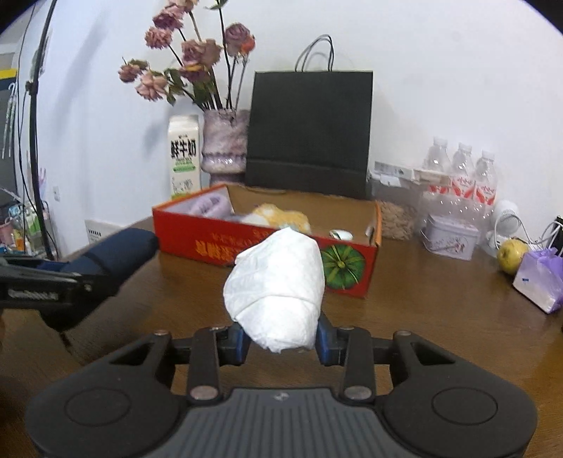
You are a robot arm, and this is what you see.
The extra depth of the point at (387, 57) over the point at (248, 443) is 39.3cm.
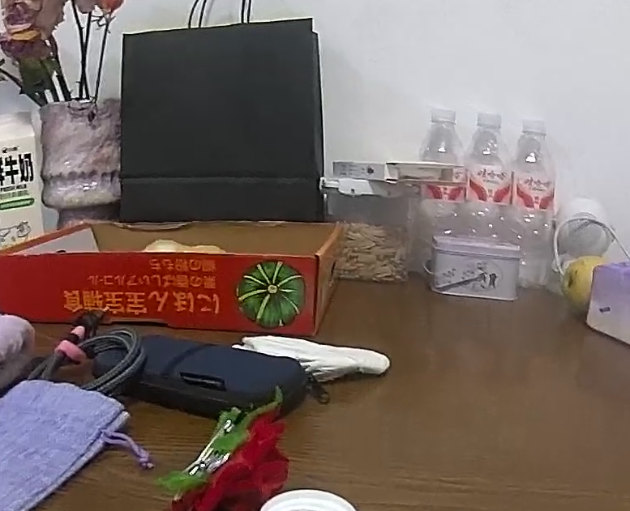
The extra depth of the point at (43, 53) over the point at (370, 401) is 29.5cm.
